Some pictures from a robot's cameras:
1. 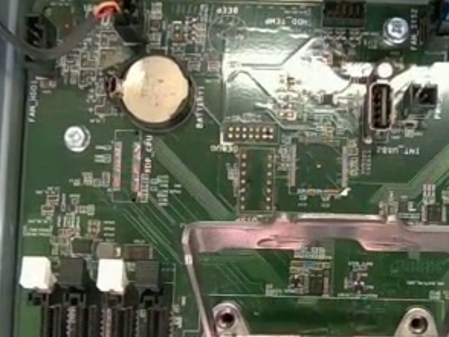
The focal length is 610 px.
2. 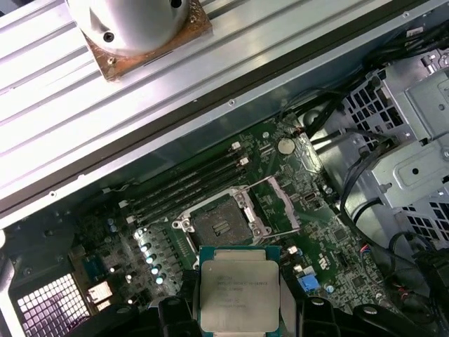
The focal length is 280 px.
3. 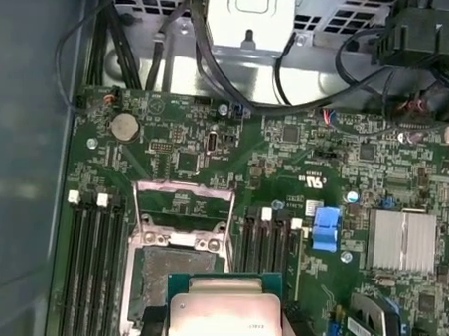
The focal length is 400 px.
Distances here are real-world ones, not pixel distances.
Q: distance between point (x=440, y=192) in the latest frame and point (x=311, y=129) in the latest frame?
About 4.2 in
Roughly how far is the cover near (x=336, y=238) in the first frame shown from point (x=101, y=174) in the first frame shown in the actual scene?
About 2.8 in
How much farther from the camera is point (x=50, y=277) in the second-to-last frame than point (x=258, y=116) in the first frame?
3.2 in
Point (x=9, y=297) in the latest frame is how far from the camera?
About 8.7 in
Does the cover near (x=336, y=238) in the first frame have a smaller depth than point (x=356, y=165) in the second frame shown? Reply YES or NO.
YES
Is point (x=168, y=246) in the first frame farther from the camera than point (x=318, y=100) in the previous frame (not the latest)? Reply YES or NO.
NO
